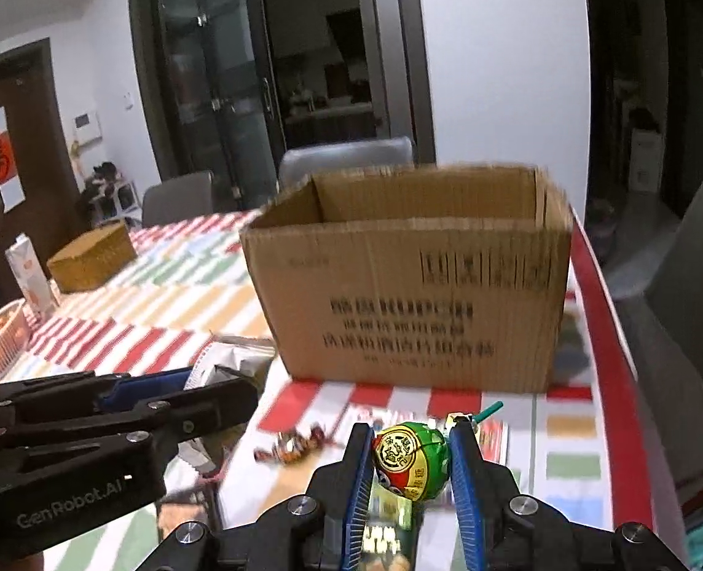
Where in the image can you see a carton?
(28,271)

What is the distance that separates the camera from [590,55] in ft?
3.146

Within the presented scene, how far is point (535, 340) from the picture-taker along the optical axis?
0.240 metres

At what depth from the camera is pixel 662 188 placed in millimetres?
2475

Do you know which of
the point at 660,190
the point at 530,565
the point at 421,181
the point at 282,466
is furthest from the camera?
the point at 660,190

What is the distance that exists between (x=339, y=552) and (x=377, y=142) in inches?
35.10

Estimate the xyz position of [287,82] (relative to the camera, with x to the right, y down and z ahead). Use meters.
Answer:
(-0.752, -2.178, 3.617)

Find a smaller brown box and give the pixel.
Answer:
[93, 256]

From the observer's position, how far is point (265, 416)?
1.040 feet

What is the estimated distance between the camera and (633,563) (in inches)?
1.60

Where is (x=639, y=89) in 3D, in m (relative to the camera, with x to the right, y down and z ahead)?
(2.612, -2.035, 2.504)

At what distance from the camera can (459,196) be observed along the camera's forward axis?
34.8 centimetres

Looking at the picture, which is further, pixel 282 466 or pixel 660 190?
pixel 660 190

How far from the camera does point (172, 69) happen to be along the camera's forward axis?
1.715m

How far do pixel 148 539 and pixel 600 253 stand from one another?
6.864 ft

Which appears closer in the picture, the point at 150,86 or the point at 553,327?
the point at 553,327

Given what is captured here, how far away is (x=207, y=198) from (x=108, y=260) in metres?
0.336

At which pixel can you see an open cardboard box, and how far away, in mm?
(418, 290), 249 mm

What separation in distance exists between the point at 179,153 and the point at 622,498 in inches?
93.40

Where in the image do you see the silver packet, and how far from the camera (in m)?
(228, 367), 0.156 m

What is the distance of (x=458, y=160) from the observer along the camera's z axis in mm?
1379
